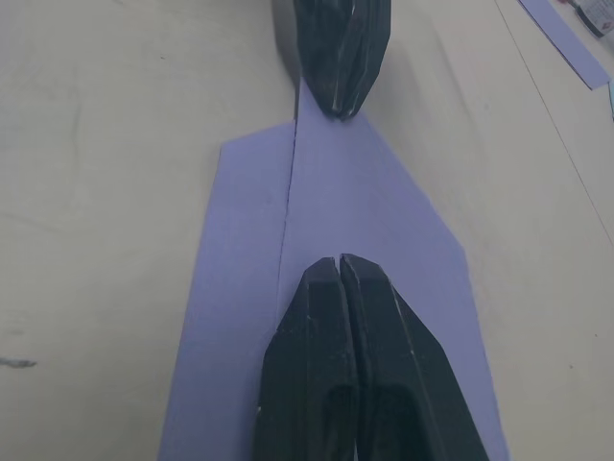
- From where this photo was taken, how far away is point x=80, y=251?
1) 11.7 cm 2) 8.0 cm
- 2
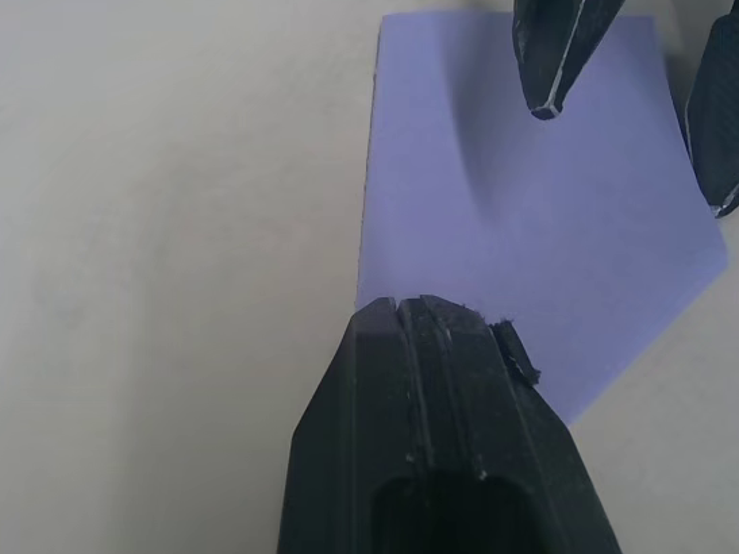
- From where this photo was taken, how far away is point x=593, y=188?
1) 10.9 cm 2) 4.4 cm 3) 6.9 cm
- 1
